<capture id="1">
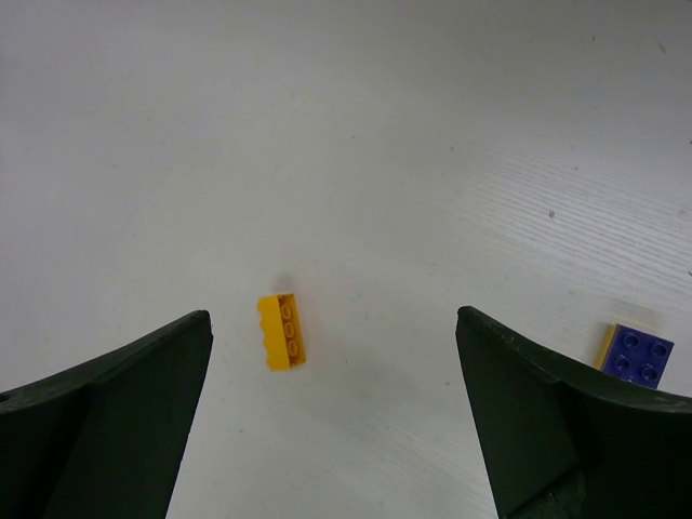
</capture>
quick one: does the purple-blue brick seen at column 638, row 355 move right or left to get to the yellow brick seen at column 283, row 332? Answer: left
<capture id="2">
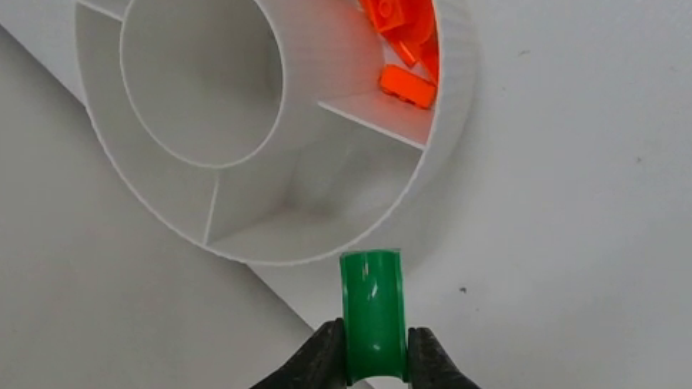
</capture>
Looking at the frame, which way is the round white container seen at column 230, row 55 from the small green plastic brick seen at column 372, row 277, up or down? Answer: up
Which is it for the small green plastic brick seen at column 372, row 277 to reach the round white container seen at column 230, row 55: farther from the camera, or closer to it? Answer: farther
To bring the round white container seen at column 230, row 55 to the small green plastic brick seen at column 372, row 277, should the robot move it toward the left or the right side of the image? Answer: right
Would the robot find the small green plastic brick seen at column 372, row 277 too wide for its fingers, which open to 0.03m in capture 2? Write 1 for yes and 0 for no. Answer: 0
